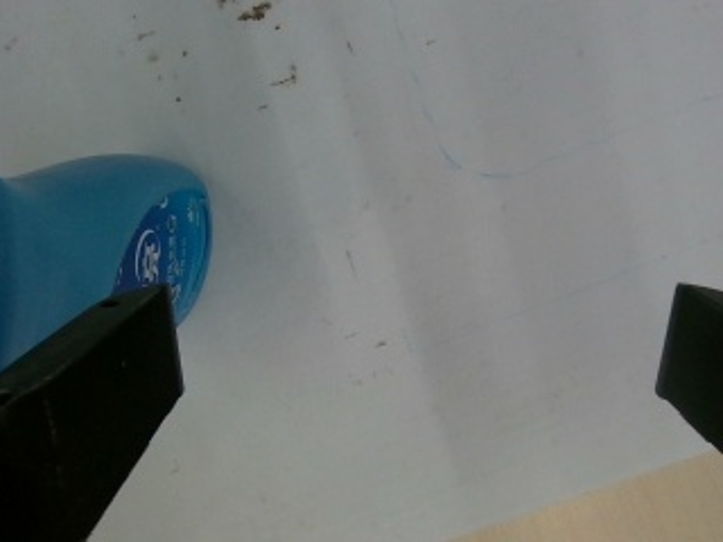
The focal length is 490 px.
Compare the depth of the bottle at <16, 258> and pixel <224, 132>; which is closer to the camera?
the bottle at <16, 258>

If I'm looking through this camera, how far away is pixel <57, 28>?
23.6 centimetres

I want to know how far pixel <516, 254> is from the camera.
26.0 centimetres

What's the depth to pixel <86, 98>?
24.3 centimetres

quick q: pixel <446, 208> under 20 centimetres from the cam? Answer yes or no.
no

